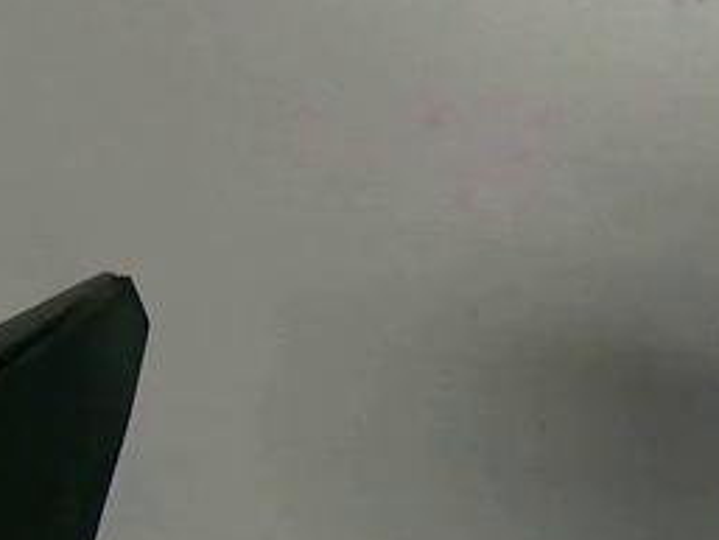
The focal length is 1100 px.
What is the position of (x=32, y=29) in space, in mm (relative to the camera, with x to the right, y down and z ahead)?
(-95, -70, 326)

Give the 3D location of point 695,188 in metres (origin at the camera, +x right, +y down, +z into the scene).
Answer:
(0.085, -0.020, 0.269)

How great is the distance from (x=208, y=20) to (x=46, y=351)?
0.654 ft

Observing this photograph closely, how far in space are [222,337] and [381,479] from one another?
61 mm

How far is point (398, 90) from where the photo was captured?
0.291 metres

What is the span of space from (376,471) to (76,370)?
19.3 centimetres

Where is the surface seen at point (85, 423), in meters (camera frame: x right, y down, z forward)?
(-0.032, 0.018, 0.135)

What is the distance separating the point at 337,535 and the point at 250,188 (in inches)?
4.05

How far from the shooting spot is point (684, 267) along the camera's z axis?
27.4 cm

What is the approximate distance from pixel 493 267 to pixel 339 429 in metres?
0.067

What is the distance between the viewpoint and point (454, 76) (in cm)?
28.5

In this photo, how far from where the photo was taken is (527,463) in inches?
11.81

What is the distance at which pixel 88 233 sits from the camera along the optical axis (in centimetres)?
33.3

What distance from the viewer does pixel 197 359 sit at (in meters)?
0.329

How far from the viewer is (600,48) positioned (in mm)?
270

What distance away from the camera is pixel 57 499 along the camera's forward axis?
12.7cm

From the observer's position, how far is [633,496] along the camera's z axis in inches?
11.47

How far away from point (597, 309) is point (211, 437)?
122 millimetres
